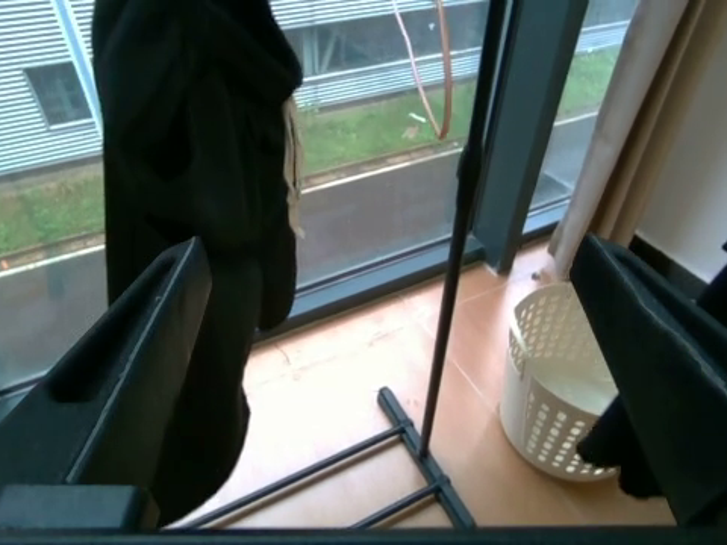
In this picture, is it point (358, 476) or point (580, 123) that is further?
point (580, 123)

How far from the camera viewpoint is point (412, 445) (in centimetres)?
120.5

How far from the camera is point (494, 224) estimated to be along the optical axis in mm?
1611

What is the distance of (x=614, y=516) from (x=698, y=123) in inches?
43.39

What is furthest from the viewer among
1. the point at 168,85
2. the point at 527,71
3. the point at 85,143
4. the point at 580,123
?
the point at 580,123

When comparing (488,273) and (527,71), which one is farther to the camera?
(488,273)

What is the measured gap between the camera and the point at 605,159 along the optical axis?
1373 mm

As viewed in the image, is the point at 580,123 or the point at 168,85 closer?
the point at 168,85

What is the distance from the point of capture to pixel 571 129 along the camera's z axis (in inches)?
63.94

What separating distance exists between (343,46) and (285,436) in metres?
0.944

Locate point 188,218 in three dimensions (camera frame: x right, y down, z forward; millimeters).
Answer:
(-139, -42, 389)

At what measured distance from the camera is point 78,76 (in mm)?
920

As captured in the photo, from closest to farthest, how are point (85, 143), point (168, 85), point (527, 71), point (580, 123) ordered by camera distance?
point (168, 85) → point (85, 143) → point (527, 71) → point (580, 123)

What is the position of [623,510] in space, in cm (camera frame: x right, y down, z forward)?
(58.6, 54.1, 112.4)

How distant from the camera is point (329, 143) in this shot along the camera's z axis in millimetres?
1248

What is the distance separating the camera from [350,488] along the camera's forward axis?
1.147m

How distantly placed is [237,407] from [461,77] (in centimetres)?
109.9

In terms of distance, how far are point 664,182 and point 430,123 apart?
0.807 metres

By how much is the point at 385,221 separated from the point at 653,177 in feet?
2.550

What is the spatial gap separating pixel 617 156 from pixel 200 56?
1.305 meters

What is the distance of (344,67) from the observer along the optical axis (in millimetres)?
1147

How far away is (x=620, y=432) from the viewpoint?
2.924 ft

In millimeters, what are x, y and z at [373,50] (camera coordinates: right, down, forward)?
(20, -516, 1153)
